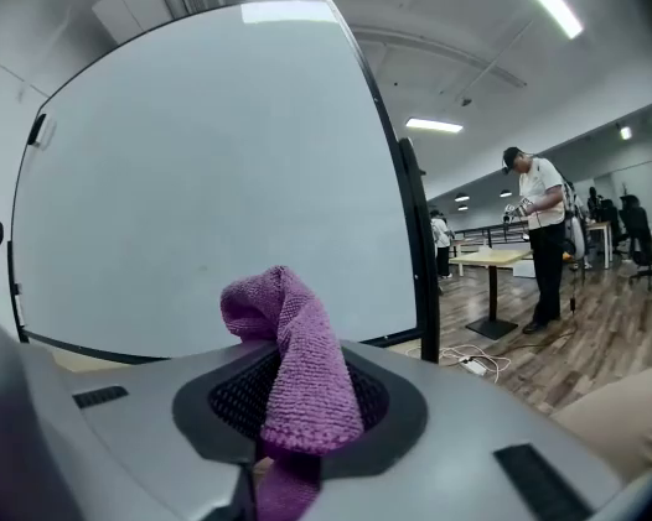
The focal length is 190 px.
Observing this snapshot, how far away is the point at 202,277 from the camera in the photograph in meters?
0.227

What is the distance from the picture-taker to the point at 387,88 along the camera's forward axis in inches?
93.40

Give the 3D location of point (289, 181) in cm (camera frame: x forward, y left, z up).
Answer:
(24.1, 5.0, 11.0)

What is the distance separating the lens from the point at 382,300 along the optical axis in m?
0.264

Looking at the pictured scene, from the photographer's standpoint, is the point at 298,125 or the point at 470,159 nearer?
the point at 298,125

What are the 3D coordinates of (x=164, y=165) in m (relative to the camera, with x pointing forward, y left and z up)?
(0.209, 0.252, 0.148)

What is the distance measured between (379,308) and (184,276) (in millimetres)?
285

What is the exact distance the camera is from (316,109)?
0.243 metres

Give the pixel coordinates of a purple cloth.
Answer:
[284, 354]

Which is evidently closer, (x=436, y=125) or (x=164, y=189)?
(x=164, y=189)

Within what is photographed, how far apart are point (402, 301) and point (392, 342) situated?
0.206 feet

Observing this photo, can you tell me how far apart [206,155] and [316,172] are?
0.558 feet

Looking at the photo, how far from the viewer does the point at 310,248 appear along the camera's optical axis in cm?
24.8

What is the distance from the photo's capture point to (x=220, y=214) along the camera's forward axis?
0.749 ft

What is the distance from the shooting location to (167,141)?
20.7cm

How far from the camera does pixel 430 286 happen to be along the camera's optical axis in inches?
10.59

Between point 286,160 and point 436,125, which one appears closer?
point 286,160

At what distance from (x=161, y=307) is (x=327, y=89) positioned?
17.45 inches
